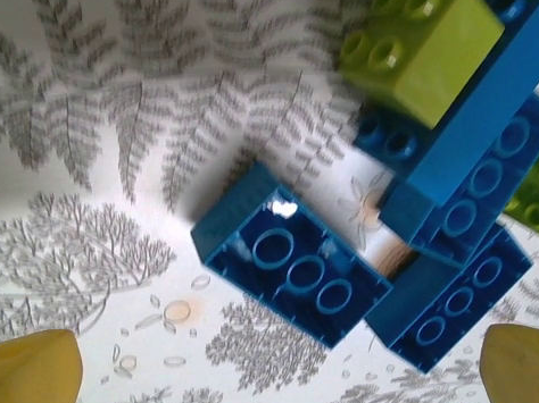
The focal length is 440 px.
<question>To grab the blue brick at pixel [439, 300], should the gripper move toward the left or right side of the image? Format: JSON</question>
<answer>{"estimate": "right"}</answer>
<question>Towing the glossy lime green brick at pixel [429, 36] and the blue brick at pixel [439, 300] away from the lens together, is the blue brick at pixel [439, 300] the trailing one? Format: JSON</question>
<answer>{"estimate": "no"}</answer>
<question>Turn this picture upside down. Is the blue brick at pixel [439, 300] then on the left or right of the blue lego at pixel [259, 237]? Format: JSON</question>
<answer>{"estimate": "left"}</answer>
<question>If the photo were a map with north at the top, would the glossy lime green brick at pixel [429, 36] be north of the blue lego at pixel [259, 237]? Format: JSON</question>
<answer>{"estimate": "yes"}</answer>
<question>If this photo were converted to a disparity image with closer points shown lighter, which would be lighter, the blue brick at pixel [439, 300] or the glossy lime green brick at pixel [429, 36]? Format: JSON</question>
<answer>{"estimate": "the glossy lime green brick"}</answer>
